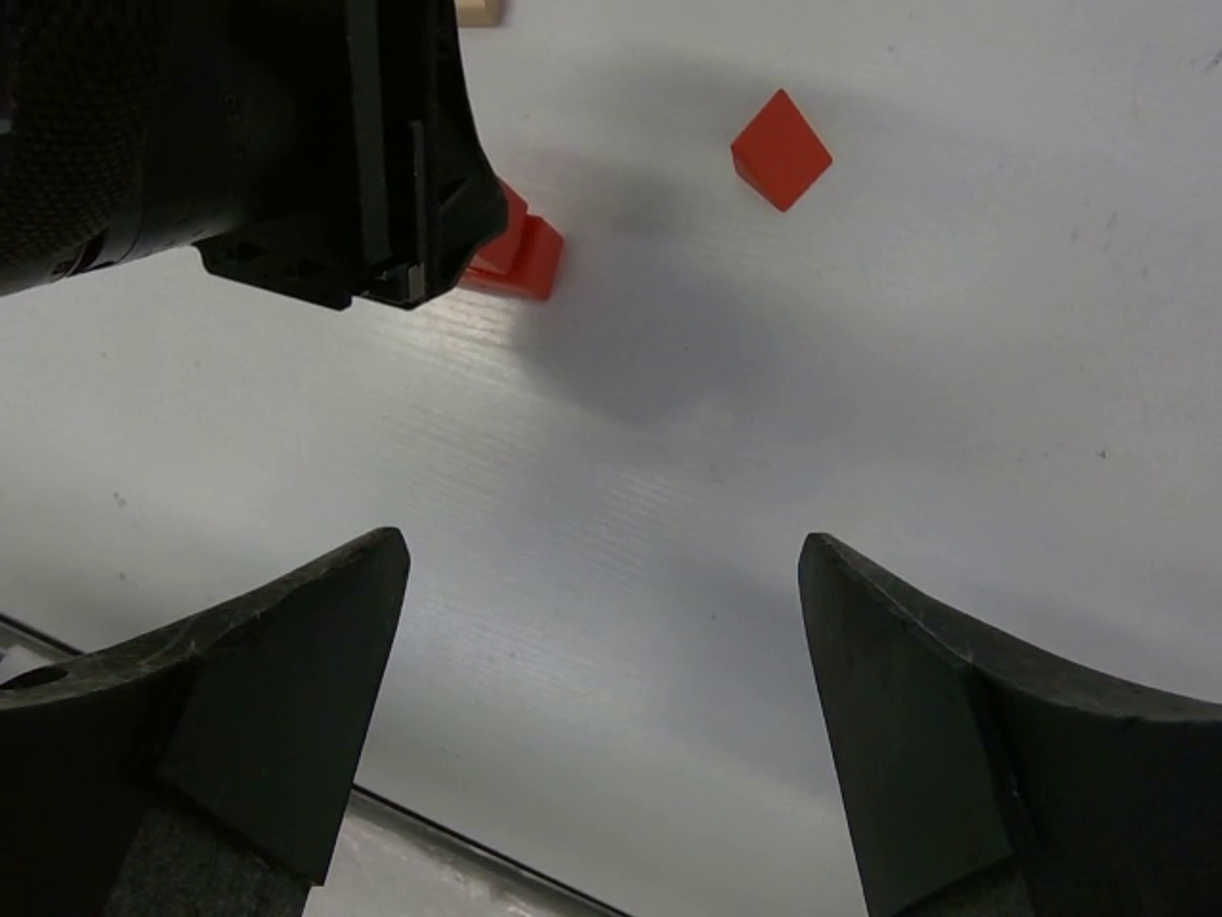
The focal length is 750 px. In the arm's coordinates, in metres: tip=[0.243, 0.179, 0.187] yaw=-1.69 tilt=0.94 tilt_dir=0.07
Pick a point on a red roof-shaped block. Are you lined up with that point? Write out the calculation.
Red roof-shaped block: at (499, 256)
Spot straight below the gripper: (718, 515)
Error right in the picture ≈ -0.077 m
Error up in the picture ≈ 0.101 m
Picture right, in the arm's axes = (cos(yaw), sin(yaw)) = (cos(-1.69), sin(-1.69)) = (-0.119, -0.993)
Picture up, in the arm's axes = (-sin(yaw), cos(yaw)) = (0.993, -0.119)
Move = error right × picture right + error up × picture up = -0.077 × (-0.119, -0.993) + 0.101 × (0.993, -0.119) = (0.109, 0.064) m
Goal = tip + move = (0.243, 0.179) + (0.109, 0.064) = (0.352, 0.243) m
Distance to move = √(0.109² + 0.064²) = 0.126 m
Lined up (within 0.02 m)? 0.126 ≥ 0.02, so no
